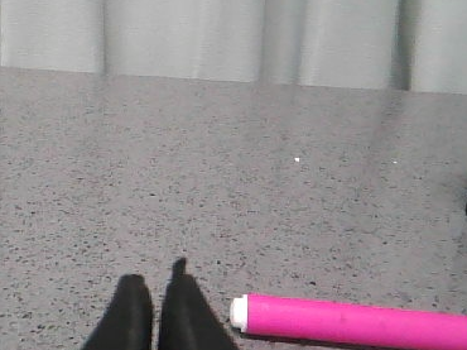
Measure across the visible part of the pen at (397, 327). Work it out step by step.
True span ≈ 1.6 cm
Edge pixels: (395, 348), (399, 308)
Span in pixels = √((399 − 395)² + (348 − 308)²) = 40 px
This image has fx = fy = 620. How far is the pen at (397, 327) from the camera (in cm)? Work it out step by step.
Distance from the camera = focal length × true span ÷ span in pixels = 620 × 1.6 ÷ 40 = 24.8 cm
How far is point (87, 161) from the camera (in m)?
0.420
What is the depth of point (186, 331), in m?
0.090
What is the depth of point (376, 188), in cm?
40.7
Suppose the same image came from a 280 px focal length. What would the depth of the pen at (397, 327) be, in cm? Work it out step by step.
Distance from the camera = focal length × true span ÷ span in pixels = 280 × 1.6 ÷ 40 = 11.2 cm
